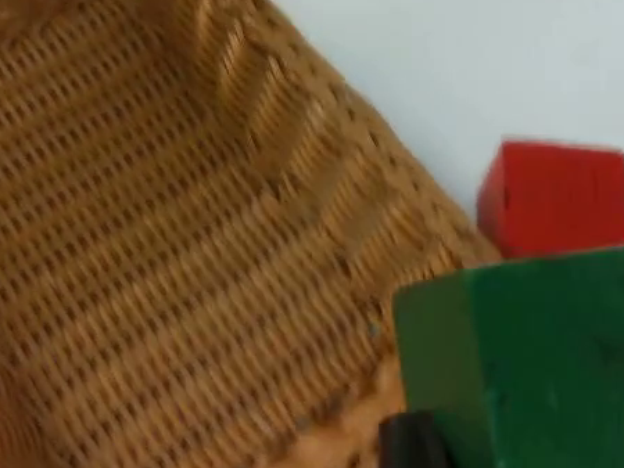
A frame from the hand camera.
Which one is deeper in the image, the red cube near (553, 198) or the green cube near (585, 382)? red cube
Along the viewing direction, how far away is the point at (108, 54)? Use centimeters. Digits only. 39.6
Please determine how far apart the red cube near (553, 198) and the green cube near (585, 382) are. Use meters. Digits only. 0.252
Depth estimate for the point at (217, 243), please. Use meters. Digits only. 0.358
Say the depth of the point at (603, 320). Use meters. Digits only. 0.088
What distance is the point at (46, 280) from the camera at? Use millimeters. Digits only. 347
